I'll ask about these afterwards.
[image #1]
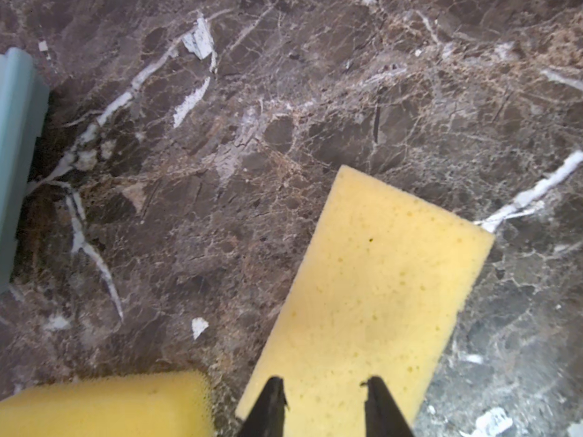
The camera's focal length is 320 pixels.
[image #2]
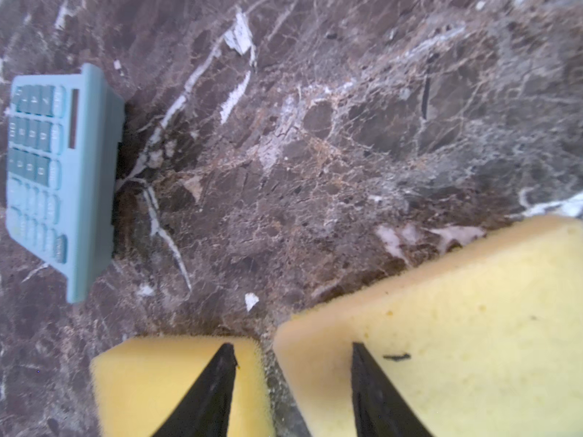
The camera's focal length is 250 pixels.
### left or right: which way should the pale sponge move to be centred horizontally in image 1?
left

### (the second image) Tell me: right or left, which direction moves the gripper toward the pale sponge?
left

